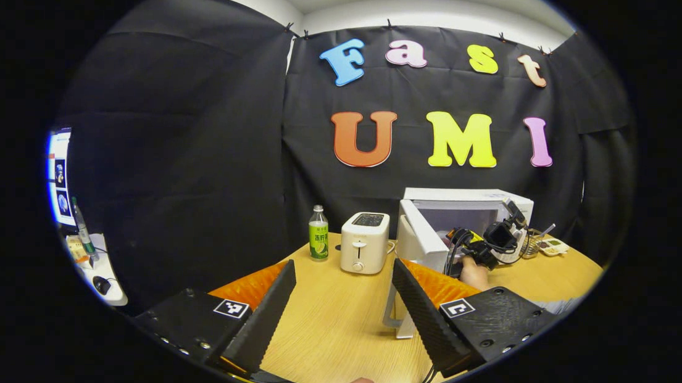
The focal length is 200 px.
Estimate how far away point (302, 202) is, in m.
1.02
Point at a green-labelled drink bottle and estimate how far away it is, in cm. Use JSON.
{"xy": [319, 224], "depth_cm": 53.8}
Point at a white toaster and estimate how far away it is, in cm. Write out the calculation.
Pixel: (366, 229)
Edges: (341, 240), (387, 244)
Apparent size = √((387 − 341)² + (244 − 240)²) = 46 px
Real size ≈ 12.0 cm
Distance from the camera = focal length × real size ÷ apparent size = 200 × 12.0 ÷ 46 = 52.2 cm
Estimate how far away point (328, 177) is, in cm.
96.0
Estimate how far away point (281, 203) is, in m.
0.99
